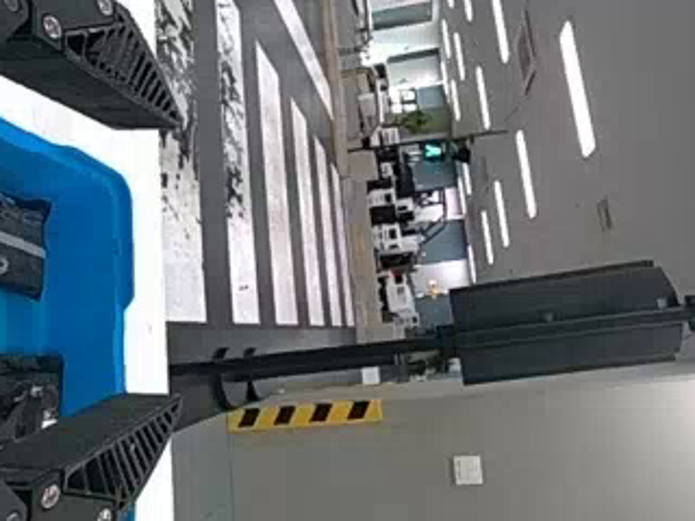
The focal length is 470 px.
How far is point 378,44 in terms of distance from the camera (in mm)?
6752

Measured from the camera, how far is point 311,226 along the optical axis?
4.751m

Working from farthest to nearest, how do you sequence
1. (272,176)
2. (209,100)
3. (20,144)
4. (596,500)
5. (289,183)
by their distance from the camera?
(289,183) → (272,176) → (209,100) → (596,500) → (20,144)

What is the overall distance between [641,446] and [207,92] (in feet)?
9.309

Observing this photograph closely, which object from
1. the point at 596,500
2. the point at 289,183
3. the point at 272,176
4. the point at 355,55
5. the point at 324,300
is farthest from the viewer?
the point at 355,55

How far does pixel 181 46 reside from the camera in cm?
243.3

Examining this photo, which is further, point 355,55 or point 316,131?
point 355,55

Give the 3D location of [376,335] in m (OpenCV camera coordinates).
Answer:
(0.390, 1.001, 6.312)

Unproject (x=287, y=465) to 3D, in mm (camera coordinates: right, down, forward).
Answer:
(-301, 1033, 2369)

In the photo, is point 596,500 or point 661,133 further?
point 661,133

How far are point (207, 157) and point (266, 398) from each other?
1.488 meters

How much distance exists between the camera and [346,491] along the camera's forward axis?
2.288m

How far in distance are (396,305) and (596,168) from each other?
348.9cm

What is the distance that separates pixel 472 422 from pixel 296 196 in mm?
2679

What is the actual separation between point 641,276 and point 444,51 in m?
5.718

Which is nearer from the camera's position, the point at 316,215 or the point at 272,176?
the point at 272,176

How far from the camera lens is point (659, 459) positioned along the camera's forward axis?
203.5 cm

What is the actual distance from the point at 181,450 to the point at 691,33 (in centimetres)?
346.1

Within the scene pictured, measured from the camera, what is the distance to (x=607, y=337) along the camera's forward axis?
5.024 feet

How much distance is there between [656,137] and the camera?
10.074 feet

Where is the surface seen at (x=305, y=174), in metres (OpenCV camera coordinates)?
(-0.426, -0.862, 4.735)

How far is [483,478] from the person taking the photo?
2.165m

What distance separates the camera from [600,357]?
153.4 cm
